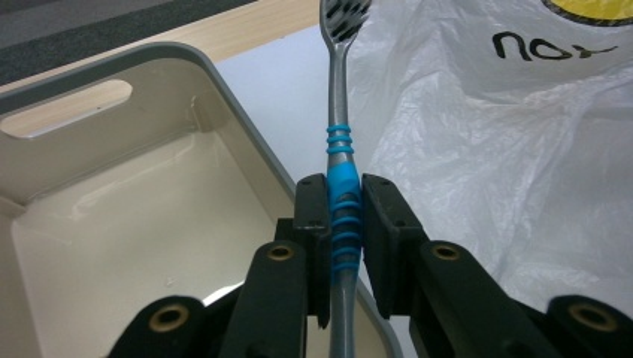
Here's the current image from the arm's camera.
Now determine: pixel (27, 278) or the toothbrush near (342, 196), which is farther from the camera?
Answer: Pixel (27, 278).
How far is the toothbrush near (342, 196) from pixel (99, 322) (m)?
Answer: Roughly 0.217 metres.
Please compare pixel (375, 214) and pixel (99, 322) and say which is nearer to the camera.
Answer: Pixel (375, 214).
camera to pixel (556, 139) distance pls
Use m.
Answer: Roughly 0.290 metres.
What's the length of the vector from pixel (348, 76) to pixel (556, 139) (m)?
Answer: Roughly 0.202 metres.
Distance between pixel (615, 100) and pixel (27, 278) please
Use m.
Answer: Roughly 0.540 metres.
Distance of pixel (348, 76) from the lens (m)?
Answer: Roughly 0.338 metres.
Tell me if pixel (212, 117) is beyond 0.7 metres from the camera. (yes/no)
Answer: No.
